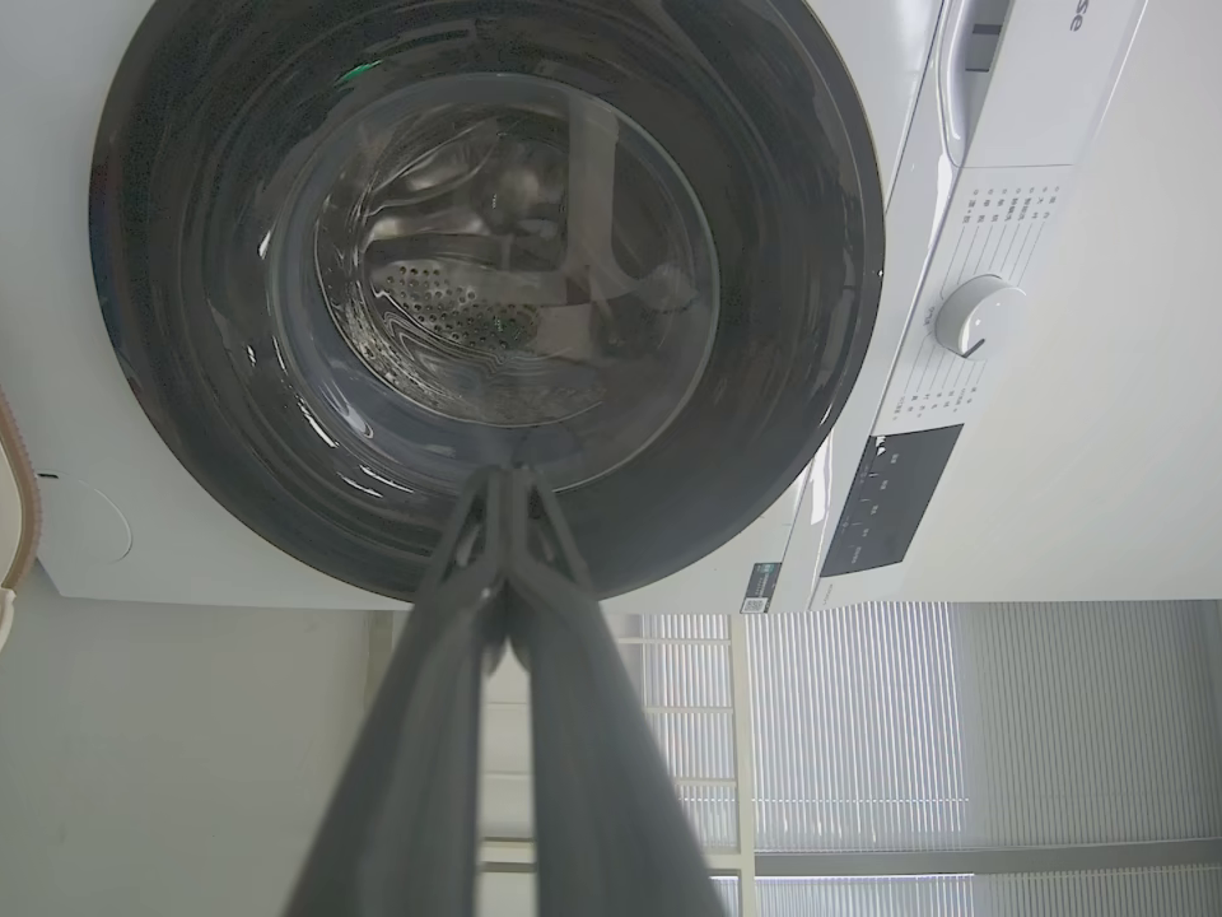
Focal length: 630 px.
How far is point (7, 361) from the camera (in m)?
0.47
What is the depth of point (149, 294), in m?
0.39
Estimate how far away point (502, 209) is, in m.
0.44
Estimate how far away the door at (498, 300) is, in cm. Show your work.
Physical span ≈ 49.0 cm
Opposite edges: (99, 300), (877, 300)
Apparent span = 877 − 99 = 778 px
Depth = focal length × physical span ÷ apparent span = 630 × 49.0 ÷ 778 = 39.7 cm
